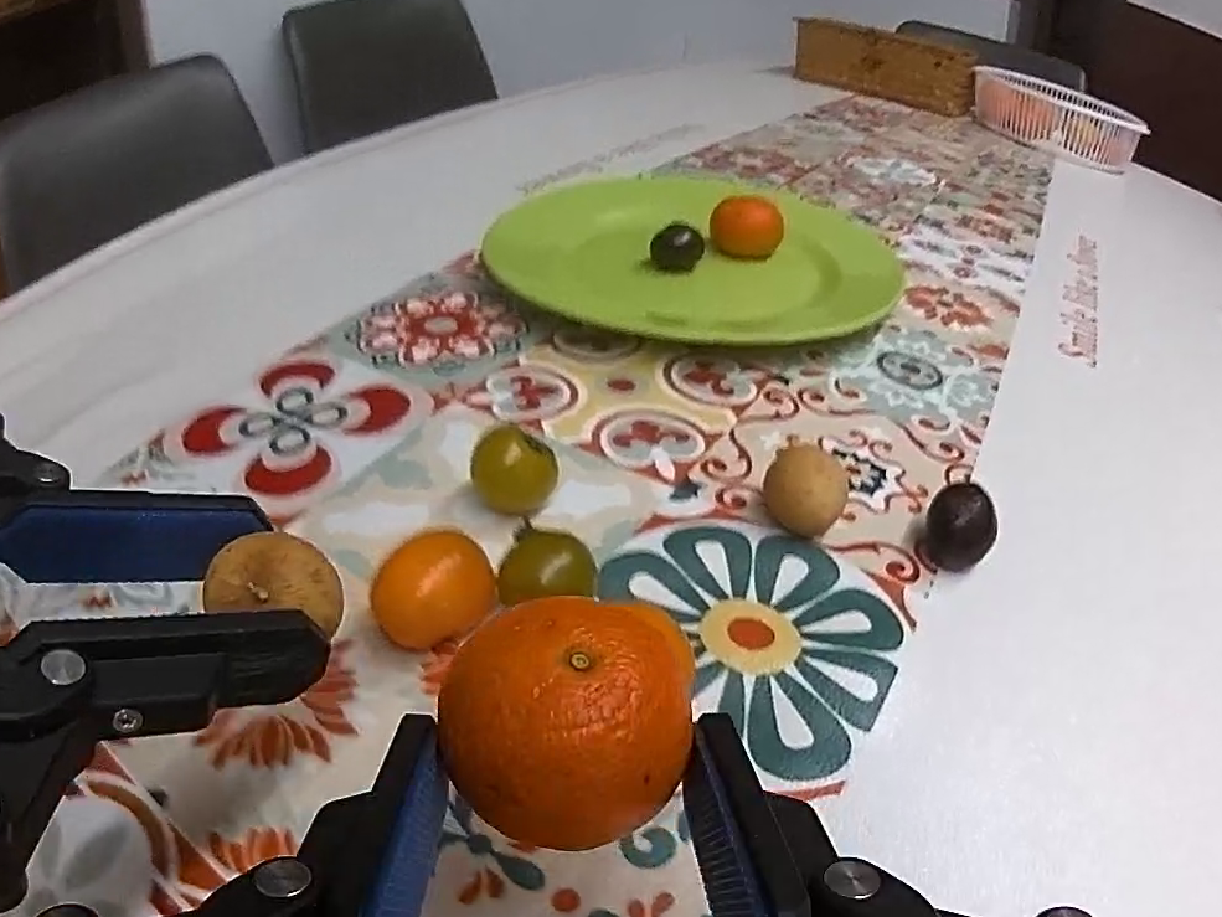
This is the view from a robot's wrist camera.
For someone standing in front of the camera and facing it, is the white basket at column 1061, row 118 to their right or left?
left
From the camera's view, does putting your hand on the right side of the small dark fruit at column 958, row 539 and pushing move the small dark fruit at column 958, row 539 toward the big orange at column 565, row 706?
yes
From the camera's perspective, is 'to the left of the small dark fruit at column 958, row 539' a wrong description of where the big orange at column 565, row 706 is?
no
Is the wicker box at column 854, row 57 lost if only the left half of the frame is kept?
yes
